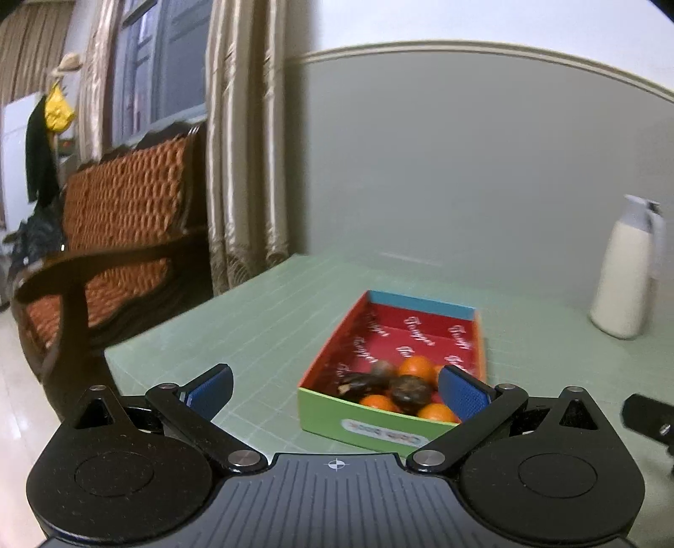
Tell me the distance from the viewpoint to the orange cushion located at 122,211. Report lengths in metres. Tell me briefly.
About 0.973 m from the camera.
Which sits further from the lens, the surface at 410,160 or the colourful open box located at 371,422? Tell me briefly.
The surface at 410,160 lies farther out.
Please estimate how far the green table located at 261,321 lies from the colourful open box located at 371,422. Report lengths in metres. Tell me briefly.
About 0.284 m, straight-line.
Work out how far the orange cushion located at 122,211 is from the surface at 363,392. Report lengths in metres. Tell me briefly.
About 1.148 m apart.
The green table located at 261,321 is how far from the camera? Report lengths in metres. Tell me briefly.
0.483 m.
